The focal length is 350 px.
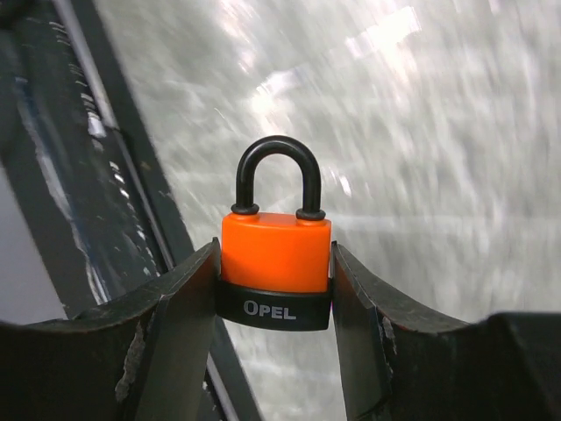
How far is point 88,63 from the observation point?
11.34 inches

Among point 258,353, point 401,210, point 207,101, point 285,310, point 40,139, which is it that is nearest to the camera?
point 285,310

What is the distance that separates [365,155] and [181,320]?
0.179 metres

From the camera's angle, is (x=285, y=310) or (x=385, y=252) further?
(x=385, y=252)

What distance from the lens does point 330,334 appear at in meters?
0.263

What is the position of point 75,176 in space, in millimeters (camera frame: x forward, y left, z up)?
(301, 186, 28)

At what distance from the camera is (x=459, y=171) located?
222 millimetres

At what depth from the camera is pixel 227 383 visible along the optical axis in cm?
29.7

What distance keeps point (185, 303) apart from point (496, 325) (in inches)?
3.12

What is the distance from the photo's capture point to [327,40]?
232 millimetres

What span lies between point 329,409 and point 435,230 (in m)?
0.165

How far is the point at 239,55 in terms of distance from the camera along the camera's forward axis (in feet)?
0.818

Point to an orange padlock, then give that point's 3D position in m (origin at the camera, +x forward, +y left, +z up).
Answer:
(276, 250), at (0.127, 0.004, -0.015)

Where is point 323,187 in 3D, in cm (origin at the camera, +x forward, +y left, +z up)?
(24.7, -2.6, 1.5)

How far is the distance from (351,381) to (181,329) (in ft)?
0.159

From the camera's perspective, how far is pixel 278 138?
12.7 centimetres

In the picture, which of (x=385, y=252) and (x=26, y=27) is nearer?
(x=385, y=252)

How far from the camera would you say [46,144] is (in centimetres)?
30.3
